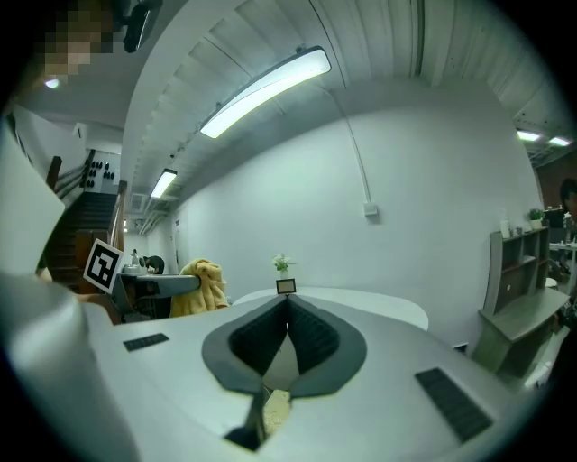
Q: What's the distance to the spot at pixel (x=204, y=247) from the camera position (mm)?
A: 1938
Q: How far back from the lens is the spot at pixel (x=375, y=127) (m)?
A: 0.831
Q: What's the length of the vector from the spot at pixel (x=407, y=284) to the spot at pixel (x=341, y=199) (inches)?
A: 31.4
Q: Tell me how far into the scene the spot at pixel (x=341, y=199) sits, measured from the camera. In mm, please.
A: 991
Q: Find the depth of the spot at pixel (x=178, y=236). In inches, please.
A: 99.6
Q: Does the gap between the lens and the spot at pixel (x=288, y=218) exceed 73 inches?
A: no
